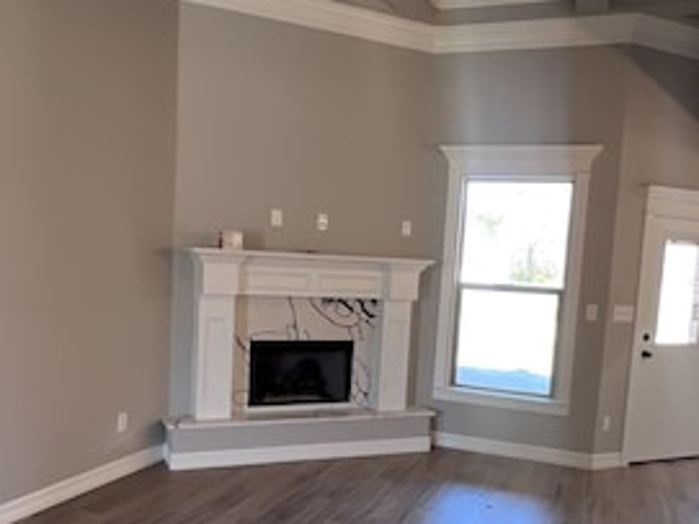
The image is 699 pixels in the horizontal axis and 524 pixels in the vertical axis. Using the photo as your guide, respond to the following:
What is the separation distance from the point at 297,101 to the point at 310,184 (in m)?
0.60

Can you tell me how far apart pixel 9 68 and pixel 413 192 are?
3.02 m

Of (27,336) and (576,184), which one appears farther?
(576,184)

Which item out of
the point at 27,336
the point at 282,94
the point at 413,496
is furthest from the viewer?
the point at 282,94

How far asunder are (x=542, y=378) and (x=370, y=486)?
178 centimetres

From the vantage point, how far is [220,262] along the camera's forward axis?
4682mm

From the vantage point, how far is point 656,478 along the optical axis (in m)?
4.93

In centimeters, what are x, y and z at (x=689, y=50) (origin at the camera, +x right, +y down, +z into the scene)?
(259, -158, 539)

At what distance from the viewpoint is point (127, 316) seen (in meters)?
4.40

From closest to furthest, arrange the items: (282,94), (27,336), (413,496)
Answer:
(27,336) → (413,496) → (282,94)

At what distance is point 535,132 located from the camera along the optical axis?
5315 mm

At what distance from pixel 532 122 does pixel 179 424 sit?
3.43m

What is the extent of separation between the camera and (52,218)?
12.3ft

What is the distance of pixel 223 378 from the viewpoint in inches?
188

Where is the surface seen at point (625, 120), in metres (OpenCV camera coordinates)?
(2.03, -1.01, 5.15)

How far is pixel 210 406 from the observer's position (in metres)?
4.72

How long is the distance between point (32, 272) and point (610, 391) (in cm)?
409

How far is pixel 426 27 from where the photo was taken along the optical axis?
549 centimetres

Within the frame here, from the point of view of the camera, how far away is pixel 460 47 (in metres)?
5.50

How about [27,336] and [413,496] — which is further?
[413,496]

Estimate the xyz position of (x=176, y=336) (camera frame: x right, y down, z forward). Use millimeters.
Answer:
(-1233, 554, 4842)

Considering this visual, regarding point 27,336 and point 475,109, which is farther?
point 475,109

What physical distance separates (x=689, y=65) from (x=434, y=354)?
9.74 ft
